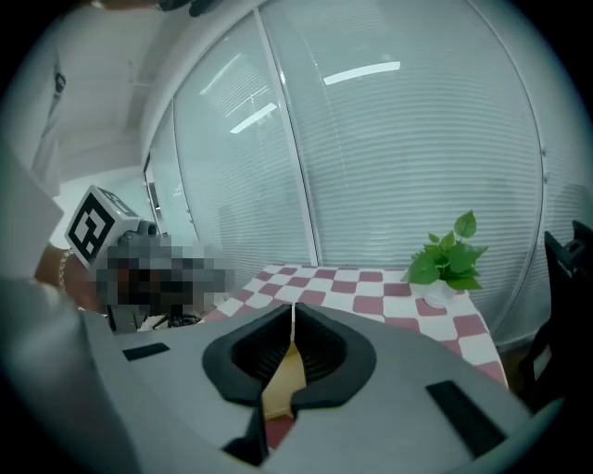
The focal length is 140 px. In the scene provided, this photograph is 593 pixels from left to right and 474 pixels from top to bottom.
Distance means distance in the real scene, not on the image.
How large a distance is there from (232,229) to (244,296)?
19.53 inches

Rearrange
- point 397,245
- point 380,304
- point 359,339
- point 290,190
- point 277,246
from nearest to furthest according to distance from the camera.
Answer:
point 359,339, point 380,304, point 397,245, point 290,190, point 277,246

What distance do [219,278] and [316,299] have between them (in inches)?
13.52

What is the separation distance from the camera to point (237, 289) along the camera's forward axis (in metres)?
1.06

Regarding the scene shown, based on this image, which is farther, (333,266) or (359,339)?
(333,266)

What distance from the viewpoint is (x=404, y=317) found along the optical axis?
0.26 m

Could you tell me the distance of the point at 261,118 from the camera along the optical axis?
1.718 ft

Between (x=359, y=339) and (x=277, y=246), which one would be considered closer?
(x=359, y=339)

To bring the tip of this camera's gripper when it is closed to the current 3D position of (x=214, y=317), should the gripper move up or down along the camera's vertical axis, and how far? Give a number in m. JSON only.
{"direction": "down", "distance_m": 0.228}

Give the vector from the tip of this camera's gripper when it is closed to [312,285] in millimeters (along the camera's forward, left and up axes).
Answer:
(381, -66, -134)

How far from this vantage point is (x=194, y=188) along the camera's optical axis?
0.91m

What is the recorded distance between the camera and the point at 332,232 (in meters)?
0.57

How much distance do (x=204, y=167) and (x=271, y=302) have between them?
935 mm

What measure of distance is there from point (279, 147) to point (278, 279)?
1.853 ft

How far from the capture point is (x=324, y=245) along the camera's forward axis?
601 millimetres

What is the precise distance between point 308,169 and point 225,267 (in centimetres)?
94.5

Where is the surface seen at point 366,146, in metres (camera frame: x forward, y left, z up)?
(0.405, -0.240, 0.301)

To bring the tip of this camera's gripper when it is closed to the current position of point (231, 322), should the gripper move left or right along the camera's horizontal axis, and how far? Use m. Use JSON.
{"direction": "left", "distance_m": 0.028}

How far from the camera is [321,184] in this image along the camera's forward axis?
528 mm

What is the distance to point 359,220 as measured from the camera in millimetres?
501

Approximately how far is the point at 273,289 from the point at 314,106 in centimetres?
72.9

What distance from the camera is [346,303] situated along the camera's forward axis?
1.217ft

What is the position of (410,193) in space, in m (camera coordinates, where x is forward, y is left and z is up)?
(0.383, -0.380, 0.138)

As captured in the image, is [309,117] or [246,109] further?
[246,109]

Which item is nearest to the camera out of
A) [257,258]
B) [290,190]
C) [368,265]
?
[368,265]

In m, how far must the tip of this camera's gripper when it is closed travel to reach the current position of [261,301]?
0.40

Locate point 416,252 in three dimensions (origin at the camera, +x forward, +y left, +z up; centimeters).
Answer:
(41.8, -43.9, -6.7)
